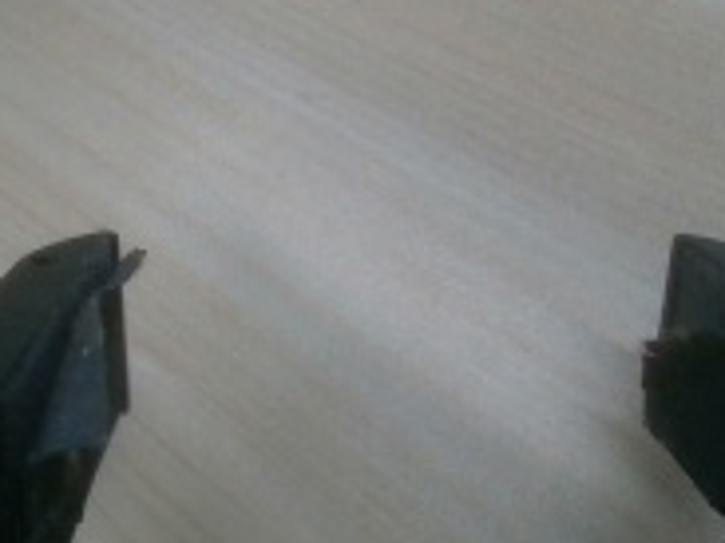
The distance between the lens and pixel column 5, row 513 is 6.6 cm.
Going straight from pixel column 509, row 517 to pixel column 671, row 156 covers 5.9 cm.
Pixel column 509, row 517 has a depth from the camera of 11.7 cm.
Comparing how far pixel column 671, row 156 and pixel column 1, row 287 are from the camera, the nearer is pixel column 1, row 287.
